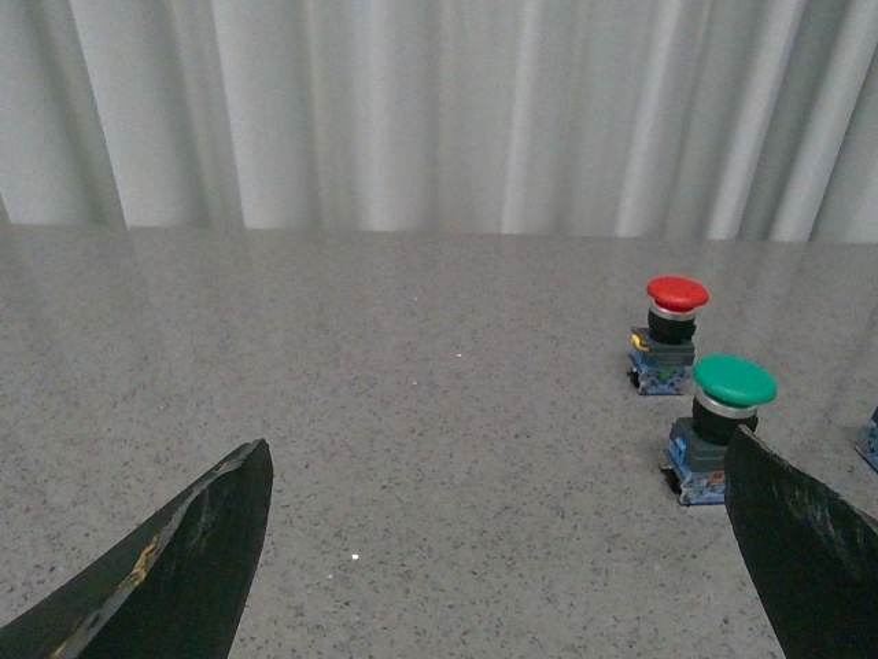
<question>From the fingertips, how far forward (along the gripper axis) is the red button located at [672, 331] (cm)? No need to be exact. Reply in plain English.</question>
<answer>Along where the gripper points, the separation between its tips and the red button located at [672, 331] is 23 centimetres.</answer>
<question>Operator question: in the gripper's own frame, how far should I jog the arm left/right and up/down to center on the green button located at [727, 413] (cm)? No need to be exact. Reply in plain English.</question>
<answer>The sideways and vertical offset from the gripper's axis to the green button located at [727, 413] is 13 centimetres right and 9 centimetres down.</answer>
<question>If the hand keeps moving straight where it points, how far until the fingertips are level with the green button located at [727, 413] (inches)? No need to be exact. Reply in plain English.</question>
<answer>For the fingertips to be even with the green button located at [727, 413], the arm must advance 5 inches.</answer>
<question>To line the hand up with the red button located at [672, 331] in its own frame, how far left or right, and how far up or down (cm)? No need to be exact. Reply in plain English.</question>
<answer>The in-plane displacement from the gripper axis to the red button located at [672, 331] amounts to 15 centimetres right and 11 centimetres down.</answer>
